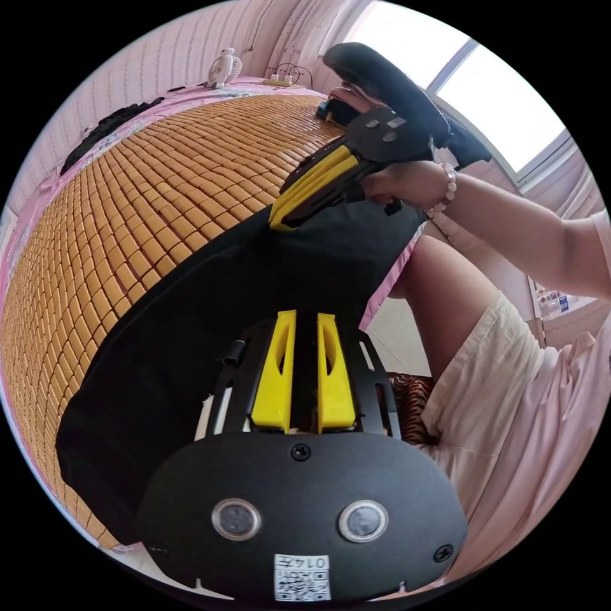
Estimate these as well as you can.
> Range to the point at (187, 175)?
[a] 401 mm
[b] 259 mm
[b]
> I'd like the distance from the camera to the point at (433, 448).
[a] 214 mm
[b] 153 mm
[a]
> Which one is less deep in the scene, the point at (422, 370) or the point at (307, 259)?
[a] the point at (422, 370)
[b] the point at (307, 259)
[b]
